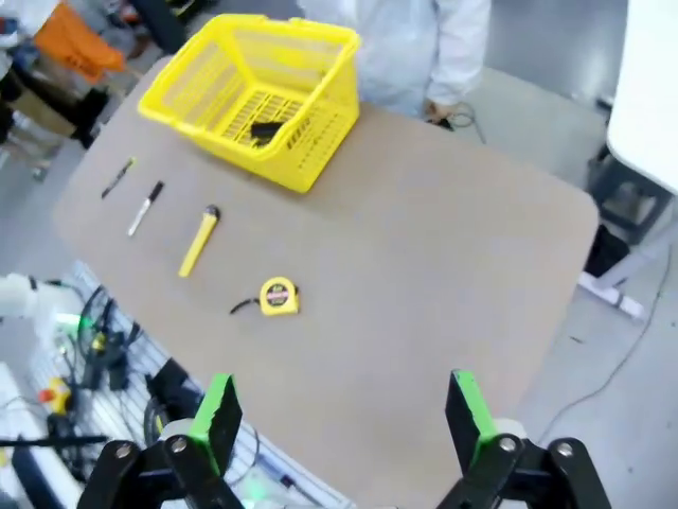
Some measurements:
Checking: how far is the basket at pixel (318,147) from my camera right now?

Maybe 60.2 centimetres.

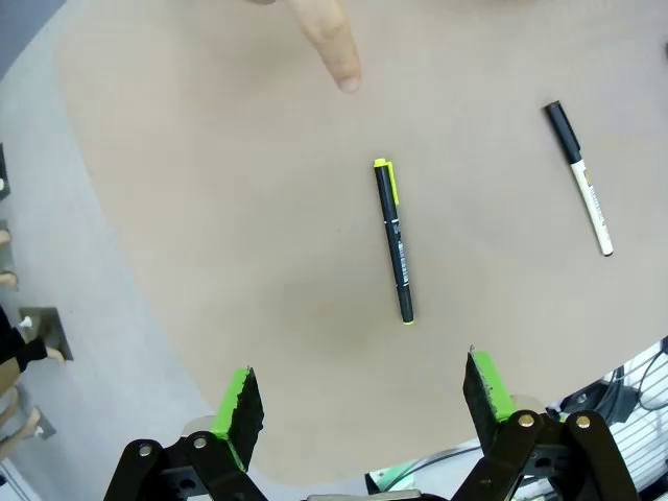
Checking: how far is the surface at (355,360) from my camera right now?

Maybe 32.4 centimetres.

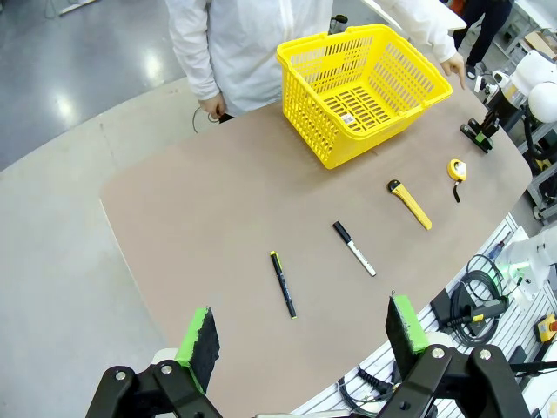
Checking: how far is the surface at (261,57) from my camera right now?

Maybe 78.4 centimetres.

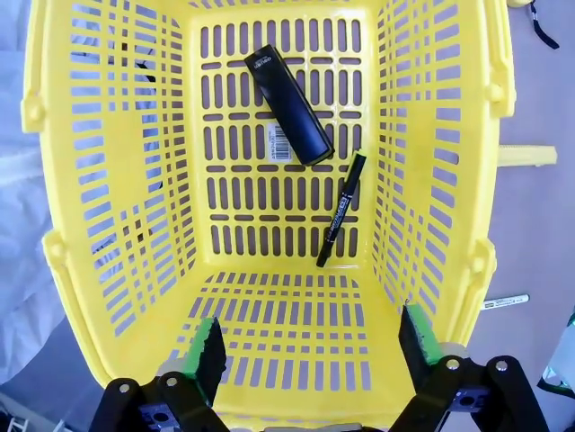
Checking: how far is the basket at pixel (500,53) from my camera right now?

Maybe 11.2 centimetres.

